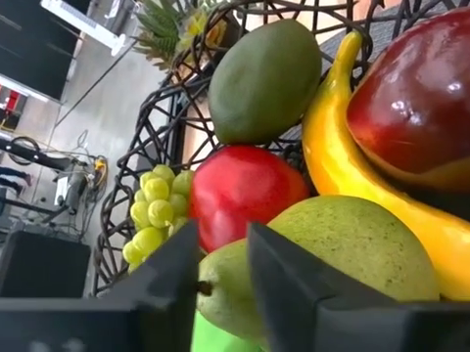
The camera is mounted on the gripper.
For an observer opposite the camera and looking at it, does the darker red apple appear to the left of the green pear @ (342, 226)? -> yes
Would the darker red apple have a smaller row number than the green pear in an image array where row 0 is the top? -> yes
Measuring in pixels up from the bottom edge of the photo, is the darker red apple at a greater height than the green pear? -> yes
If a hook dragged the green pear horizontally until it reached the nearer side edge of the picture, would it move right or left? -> right
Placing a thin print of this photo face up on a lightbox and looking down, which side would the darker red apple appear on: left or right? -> right
